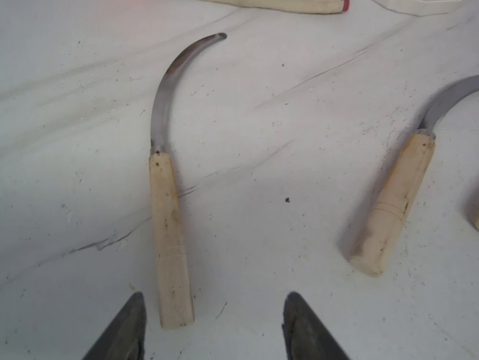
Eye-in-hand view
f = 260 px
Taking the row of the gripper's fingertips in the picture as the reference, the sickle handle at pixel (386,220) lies above it.
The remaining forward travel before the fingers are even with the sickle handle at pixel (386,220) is 9 cm.
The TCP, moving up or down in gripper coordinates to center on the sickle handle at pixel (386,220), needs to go 4 cm down.
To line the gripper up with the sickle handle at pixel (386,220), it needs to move 13 cm right.
